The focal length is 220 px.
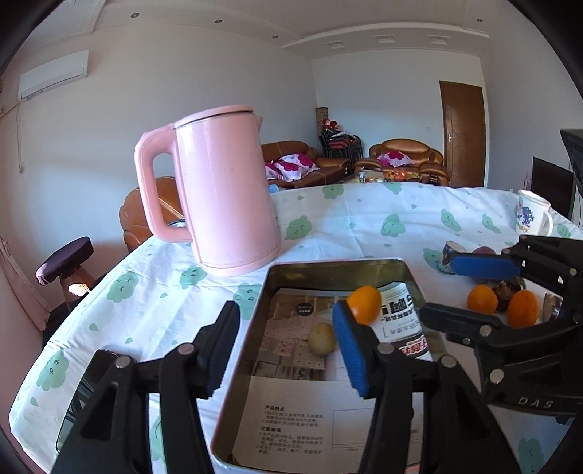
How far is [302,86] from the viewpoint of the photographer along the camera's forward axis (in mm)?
3503

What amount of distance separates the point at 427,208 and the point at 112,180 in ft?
7.86

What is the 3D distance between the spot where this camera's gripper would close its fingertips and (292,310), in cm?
10.7

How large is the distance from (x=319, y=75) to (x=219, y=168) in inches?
195.09

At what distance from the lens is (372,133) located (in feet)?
11.99

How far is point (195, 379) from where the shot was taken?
67mm

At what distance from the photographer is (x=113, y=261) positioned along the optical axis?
176.6cm

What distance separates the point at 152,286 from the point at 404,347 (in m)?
0.34

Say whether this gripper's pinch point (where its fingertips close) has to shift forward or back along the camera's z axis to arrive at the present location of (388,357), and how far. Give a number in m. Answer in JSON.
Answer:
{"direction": "back", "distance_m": 0.058}

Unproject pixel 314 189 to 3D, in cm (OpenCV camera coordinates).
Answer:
(6.0, -12.4, 44.3)

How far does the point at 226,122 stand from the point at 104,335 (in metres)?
0.31

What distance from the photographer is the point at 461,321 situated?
0.286 ft

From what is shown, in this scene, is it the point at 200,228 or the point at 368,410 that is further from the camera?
the point at 200,228

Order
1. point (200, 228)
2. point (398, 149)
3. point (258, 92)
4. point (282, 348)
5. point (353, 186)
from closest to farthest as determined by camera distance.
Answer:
point (282, 348), point (200, 228), point (353, 186), point (258, 92), point (398, 149)

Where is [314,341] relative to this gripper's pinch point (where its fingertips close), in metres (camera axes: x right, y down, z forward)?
(0.024, 0.042, 0.044)

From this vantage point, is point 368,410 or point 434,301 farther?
point 434,301

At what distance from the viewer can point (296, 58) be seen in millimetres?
3163

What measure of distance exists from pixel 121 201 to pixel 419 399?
8.006ft

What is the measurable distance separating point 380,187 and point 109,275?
1.783 feet

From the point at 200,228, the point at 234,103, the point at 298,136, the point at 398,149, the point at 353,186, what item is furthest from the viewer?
the point at 298,136

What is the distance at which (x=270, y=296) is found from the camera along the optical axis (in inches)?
9.49

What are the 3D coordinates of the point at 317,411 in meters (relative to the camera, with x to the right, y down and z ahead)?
(0.024, 0.120, 0.132)

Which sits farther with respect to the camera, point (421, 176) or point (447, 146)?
point (447, 146)

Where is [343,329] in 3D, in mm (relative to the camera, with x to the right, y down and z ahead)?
(28, 38, 99)

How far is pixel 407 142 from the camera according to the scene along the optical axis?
3.08 m

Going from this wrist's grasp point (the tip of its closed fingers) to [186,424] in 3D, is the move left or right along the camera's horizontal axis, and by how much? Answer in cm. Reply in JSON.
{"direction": "left", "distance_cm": 2.7}

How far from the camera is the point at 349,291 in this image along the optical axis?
9.65 inches
